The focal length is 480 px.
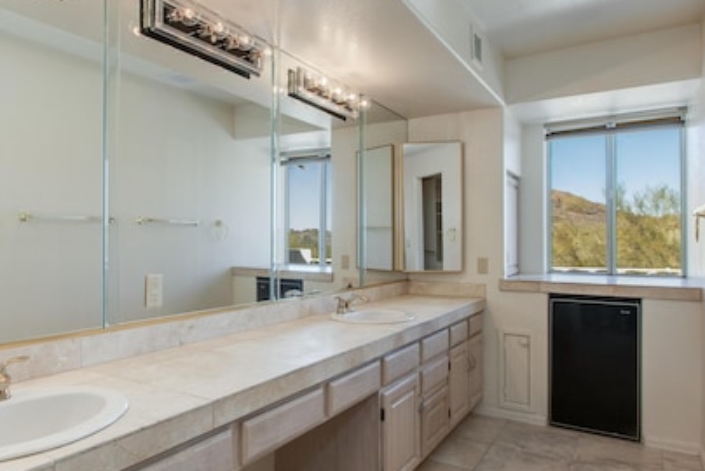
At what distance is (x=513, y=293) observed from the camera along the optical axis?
3584 millimetres

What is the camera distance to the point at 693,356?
3.18m

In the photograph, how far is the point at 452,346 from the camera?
302 cm

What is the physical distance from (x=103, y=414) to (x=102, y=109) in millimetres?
1251

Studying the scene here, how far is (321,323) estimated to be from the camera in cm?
250

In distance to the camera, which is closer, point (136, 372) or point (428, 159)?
point (136, 372)

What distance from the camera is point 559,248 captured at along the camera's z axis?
4.29m

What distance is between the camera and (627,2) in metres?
2.94

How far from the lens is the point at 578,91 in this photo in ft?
11.5

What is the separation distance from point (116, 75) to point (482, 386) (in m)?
3.10

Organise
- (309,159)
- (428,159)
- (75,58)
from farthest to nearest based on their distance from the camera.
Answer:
(428,159) → (309,159) → (75,58)

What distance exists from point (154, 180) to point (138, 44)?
0.56 metres

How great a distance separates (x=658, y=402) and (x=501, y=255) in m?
1.27

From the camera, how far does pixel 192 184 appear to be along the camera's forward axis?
7.40 feet

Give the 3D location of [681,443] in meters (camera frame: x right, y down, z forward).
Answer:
(1.96, 1.27, 3.19)

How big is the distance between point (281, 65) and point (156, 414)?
78.9 inches

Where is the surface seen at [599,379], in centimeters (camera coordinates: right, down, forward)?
(159, 95, 339)

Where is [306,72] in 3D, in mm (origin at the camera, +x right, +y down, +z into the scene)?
(-279, -933, 2758)

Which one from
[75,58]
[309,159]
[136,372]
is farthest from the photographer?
[309,159]

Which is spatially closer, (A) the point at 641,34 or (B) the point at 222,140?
(B) the point at 222,140

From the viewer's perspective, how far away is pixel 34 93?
1.64 meters

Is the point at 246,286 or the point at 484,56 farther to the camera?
the point at 484,56

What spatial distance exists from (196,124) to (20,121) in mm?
836
